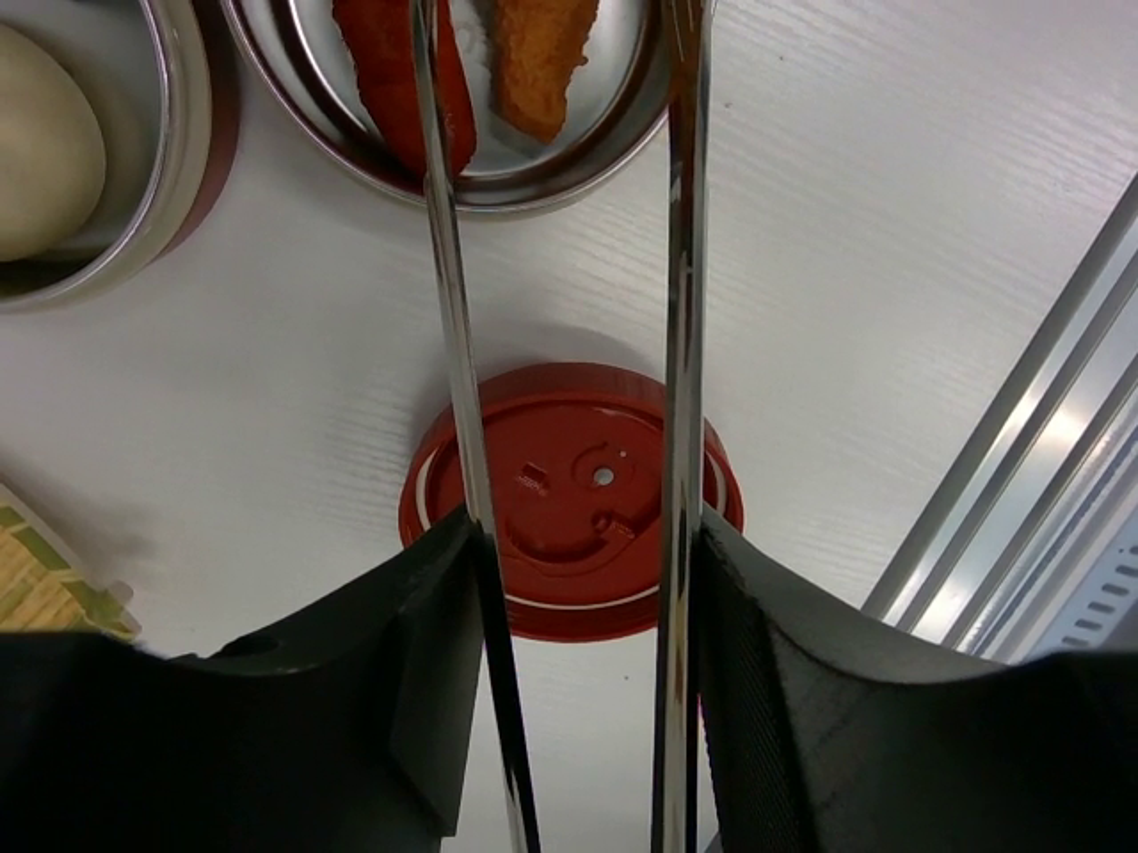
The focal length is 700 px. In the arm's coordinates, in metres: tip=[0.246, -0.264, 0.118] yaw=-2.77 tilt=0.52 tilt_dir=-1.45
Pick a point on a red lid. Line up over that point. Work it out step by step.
Red lid: at (575, 430)
Spot straight below the gripper: (551, 405)
Gap right in the image ≈ 0.008 m
Gap up in the image ≈ -0.011 m
Image right, in the arm's axes = (cos(yaw), sin(yaw)) = (cos(-2.77), sin(-2.77)) = (-0.932, -0.363)
Image up, in the arm's axes = (-sin(yaw), cos(yaw)) = (0.363, -0.932)
Move = gap right · image right + gap up · image up = 0.008 · (-0.932, -0.363) + (-0.011) · (0.363, -0.932) = (-0.011, 0.007) m
Target = tip + move = (0.246, -0.264) + (-0.011, 0.007) = (0.235, -0.257) m
Distance to move = √((-0.011)² + 0.007²) = 0.013 m
Lined up to begin with (within 0.02 m)? 0.013 < 0.02, so yes
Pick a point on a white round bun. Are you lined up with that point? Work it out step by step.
White round bun: at (54, 155)
Spot straight below the gripper: (551, 405)
Gap right in the image ≈ -0.121 m
Gap up in the image ≈ 0.075 m
Image right, in the arm's axes = (cos(yaw), sin(yaw)) = (cos(-2.77), sin(-2.77)) = (-0.932, -0.363)
Image up, in the arm's axes = (-sin(yaw), cos(yaw)) = (0.363, -0.932)
Move = gap right · image right + gap up · image up = -0.121 · (-0.932, -0.363) + 0.075 · (0.363, -0.932) = (0.140, -0.026) m
Target = tip + move = (0.246, -0.264) + (0.140, -0.026) = (0.386, -0.290) m
Distance to move = √(0.140² + (-0.026)²) = 0.142 m
Lined up (within 0.02 m)? 0.142 ≥ 0.02, so no
